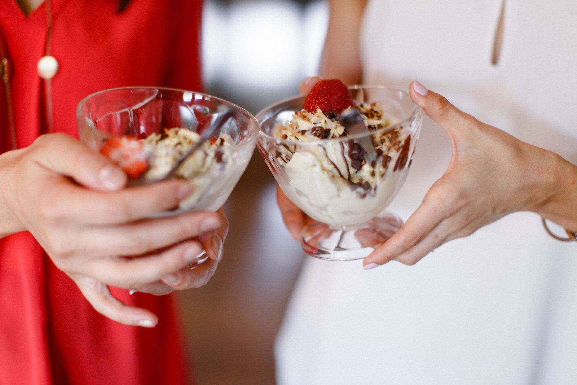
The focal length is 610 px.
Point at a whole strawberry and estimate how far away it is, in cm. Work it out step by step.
Location: (329, 97)
Edges: (304, 100), (350, 93)
Apparent size = √((350 − 304)² + (100 − 93)²) = 47 px
True size ≈ 3.1 cm
Distance = focal length × true size / apparent size = 610 × 3.1 / 47 = 40.2 cm
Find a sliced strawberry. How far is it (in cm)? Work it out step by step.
Location: (126, 154)
Edges: (105, 139), (146, 169)
Apparent size = √((146 − 105)² + (169 − 139)²) = 51 px
True size ≈ 2.5 cm
Distance = focal length × true size / apparent size = 610 × 2.5 / 51 = 29.9 cm
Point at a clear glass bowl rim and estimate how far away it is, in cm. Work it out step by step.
Location: (173, 89)
Edges: (85, 96), (258, 121)
Apparent size = √((258 − 85)² + (121 − 96)²) = 175 px
True size ≈ 10.9 cm
Distance = focal length × true size / apparent size = 610 × 10.9 / 175 = 38.0 cm
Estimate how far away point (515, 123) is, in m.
0.47
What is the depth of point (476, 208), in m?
0.39
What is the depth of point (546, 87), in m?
0.44
